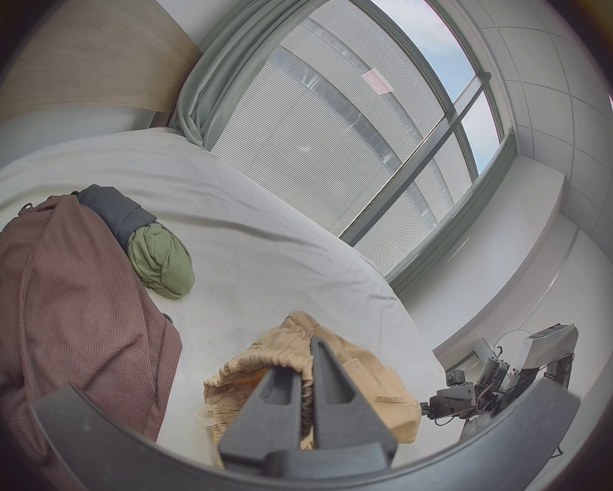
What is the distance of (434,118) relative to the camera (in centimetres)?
111.7

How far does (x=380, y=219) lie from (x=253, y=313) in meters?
1.410

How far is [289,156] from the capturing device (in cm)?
112.2

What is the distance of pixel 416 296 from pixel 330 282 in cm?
175.7

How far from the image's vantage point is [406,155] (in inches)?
50.34

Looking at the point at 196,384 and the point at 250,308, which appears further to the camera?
the point at 250,308

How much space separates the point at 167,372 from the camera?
132 mm

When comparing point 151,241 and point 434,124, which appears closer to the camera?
point 151,241

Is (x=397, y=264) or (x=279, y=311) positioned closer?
(x=279, y=311)

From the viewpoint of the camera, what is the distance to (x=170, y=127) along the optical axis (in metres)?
0.694

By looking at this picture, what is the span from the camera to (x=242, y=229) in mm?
483

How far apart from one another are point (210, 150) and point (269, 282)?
39.89 inches

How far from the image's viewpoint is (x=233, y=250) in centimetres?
39.2

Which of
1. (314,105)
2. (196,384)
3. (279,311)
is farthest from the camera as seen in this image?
(314,105)

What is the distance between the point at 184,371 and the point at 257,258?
309 mm

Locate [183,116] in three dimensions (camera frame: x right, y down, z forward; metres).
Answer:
(-0.653, -0.697, 0.651)

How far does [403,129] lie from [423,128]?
0.786ft

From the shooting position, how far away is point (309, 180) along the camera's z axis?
1.248 m

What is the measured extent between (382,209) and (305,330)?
1.479 metres

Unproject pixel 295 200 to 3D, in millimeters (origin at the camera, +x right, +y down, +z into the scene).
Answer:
(-81, -351, 1303)

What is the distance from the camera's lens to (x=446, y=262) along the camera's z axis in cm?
166.9

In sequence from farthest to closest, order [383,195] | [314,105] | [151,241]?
[383,195] → [314,105] → [151,241]

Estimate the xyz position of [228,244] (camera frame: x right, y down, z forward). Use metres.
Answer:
(-0.190, -0.003, 0.393)
